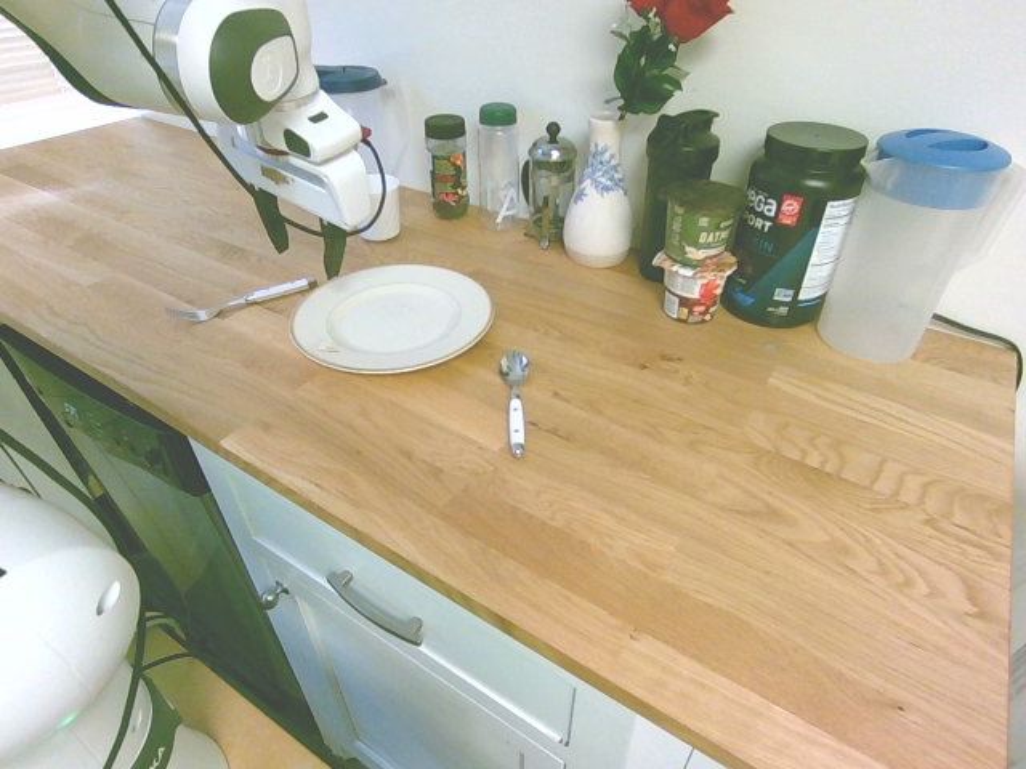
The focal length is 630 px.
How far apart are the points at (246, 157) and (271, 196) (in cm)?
5.4
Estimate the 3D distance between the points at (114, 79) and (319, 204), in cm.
21.0
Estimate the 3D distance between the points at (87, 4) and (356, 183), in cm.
25.2
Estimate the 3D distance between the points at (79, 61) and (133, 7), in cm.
6.2
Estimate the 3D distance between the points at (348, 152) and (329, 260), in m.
0.143
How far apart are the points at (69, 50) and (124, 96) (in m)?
0.046
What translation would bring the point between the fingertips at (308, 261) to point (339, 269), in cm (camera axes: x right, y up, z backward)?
4.4, -1.4, 2.0
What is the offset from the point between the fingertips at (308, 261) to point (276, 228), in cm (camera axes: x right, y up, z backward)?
-3.4, 3.8, 1.7
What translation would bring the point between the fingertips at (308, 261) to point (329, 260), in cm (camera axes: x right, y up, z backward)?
4.0, -0.7, 4.6
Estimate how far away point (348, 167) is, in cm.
64.4
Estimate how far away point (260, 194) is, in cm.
74.2
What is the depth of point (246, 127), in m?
0.627
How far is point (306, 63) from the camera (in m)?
0.610
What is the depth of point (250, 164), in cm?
70.4
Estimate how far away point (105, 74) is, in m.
0.509
